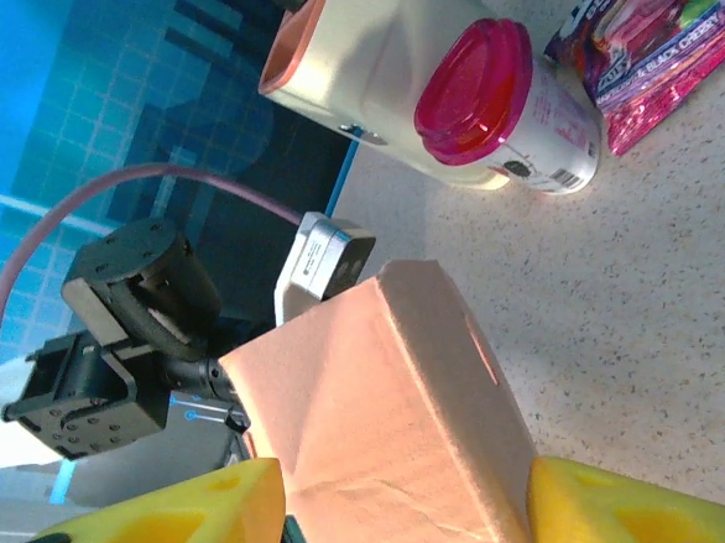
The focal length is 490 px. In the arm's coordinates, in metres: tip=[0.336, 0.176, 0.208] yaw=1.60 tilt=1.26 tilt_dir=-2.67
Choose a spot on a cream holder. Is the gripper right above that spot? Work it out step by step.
Cream holder: pixel (353, 63)
Where the gripper would land: (404, 481)
Offset right in the picture ≈ -0.088 m
Offset up in the picture ≈ 0.293 m
Picture right, in the arm's axes = (cos(yaw), sin(yaw)) = (cos(1.60), sin(1.60)) = (-0.029, 1.000)
Picture up, in the arm's axes = (-sin(yaw), cos(yaw)) = (-1.000, -0.029)
Move = offset right · picture right + offset up · picture up = -0.088 · (-0.029, 1.000) + 0.293 · (-1.000, -0.029) = (-0.290, -0.096) m
Goal = tip + move = (0.336, 0.176) + (-0.290, -0.096) = (0.046, 0.080) m
Length of the move = √((-0.290)² + (-0.096)²) = 0.305 m
Lined up (within 0.02 m)? 0.305 ≥ 0.02, so no
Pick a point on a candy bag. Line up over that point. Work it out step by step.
Candy bag: pixel (656, 50)
Where the gripper would land: (404, 481)
Offset right in the picture ≈ 0.043 m
Offset up in the picture ≈ 0.256 m
Picture right, in the arm's axes = (cos(yaw), sin(yaw)) = (cos(1.60), sin(1.60)) = (-0.029, 1.000)
Picture up, in the arm's axes = (-sin(yaw), cos(yaw)) = (-1.000, -0.029)
Move = offset right · picture right + offset up · picture up = 0.043 · (-0.029, 1.000) + 0.256 · (-1.000, -0.029) = (-0.257, 0.036) m
Goal = tip + move = (0.336, 0.176) + (-0.257, 0.036) = (0.079, 0.212) m
Length of the move = √((-0.257)² + 0.036²) = 0.260 m
Lined up before the move (within 0.02 m)? 0.260 ≥ 0.02, so no
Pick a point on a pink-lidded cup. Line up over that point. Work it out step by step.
Pink-lidded cup: pixel (494, 105)
Where the gripper would land: (404, 481)
Offset right in the picture ≈ -0.027 m (measured parallel to the ground, though from here the point appears right of the landing spot)
Offset up in the picture ≈ 0.227 m
Picture right, in the arm's axes = (cos(yaw), sin(yaw)) = (cos(1.60), sin(1.60)) = (-0.029, 1.000)
Picture up, in the arm's axes = (-sin(yaw), cos(yaw)) = (-1.000, -0.029)
Move = offset right · picture right + offset up · picture up = -0.027 · (-0.029, 1.000) + 0.227 · (-1.000, -0.029) = (-0.226, -0.034) m
Goal = tip + move = (0.336, 0.176) + (-0.226, -0.034) = (0.110, 0.142) m
Length of the move = √((-0.226)² + (-0.034)²) = 0.229 m
Lined up before the move (within 0.02 m)? 0.229 ≥ 0.02, so no
